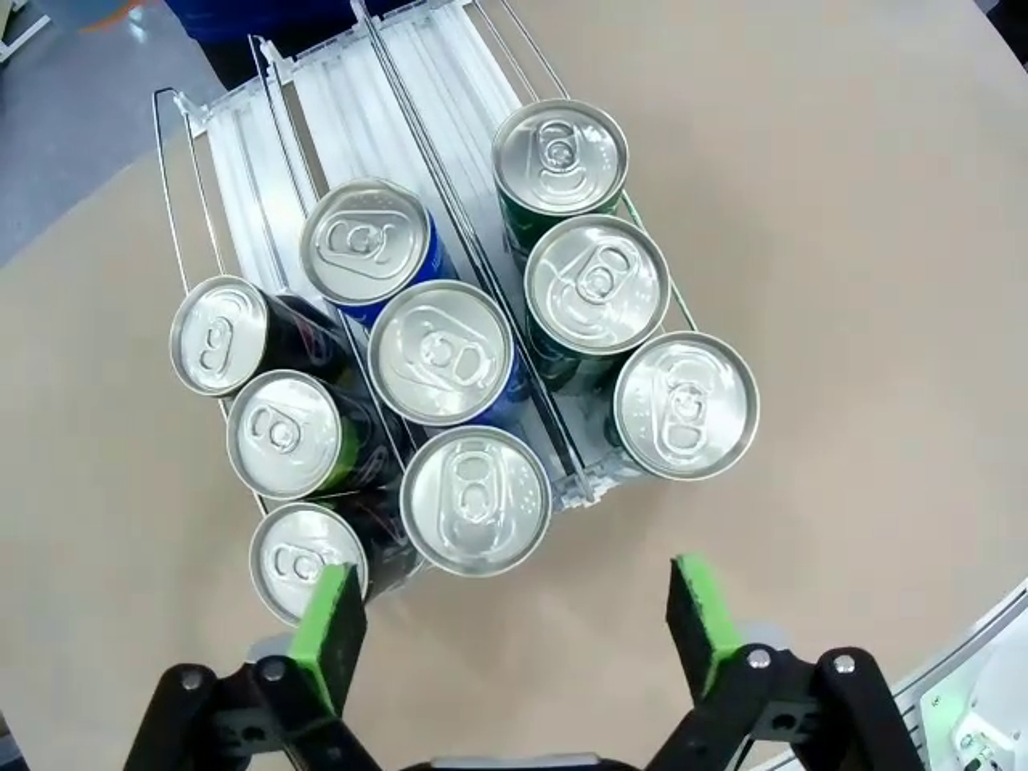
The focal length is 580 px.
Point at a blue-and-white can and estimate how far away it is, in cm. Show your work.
Position in the image: (444, 360)
Opposite edges: (368, 355), (516, 351)
Span in the image = √((516 - 368)² + (355 - 351)²) = 148 px
Actual span ≈ 5.2 cm
Depth = focal length · actual span / span in the image = 580 · 5.2 / 148 = 20.4 cm
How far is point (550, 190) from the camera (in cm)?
20.6
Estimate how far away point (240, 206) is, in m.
0.359
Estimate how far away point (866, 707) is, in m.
0.071
